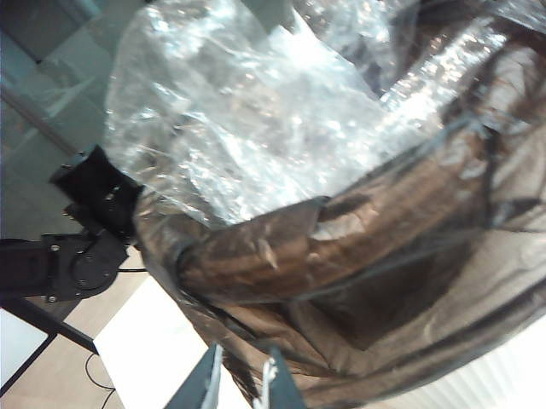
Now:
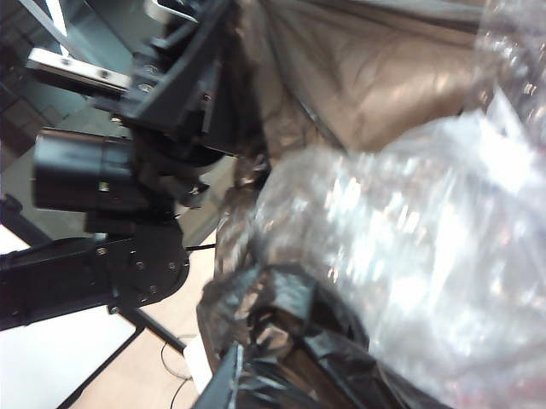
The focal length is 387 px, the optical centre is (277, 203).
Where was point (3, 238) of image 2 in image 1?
out of view
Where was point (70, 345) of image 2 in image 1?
out of view
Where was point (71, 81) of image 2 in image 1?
moved
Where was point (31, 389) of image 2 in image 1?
out of view
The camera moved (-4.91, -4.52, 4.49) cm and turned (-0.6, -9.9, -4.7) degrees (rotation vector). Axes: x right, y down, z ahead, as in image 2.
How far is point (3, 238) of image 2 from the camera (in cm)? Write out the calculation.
In image 1: out of view, so can't triangulate
Depth by eye ≈ 80.4 cm
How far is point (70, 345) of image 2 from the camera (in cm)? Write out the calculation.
In image 1: out of view, so can't triangulate
Depth by eye ≈ 88.7 cm
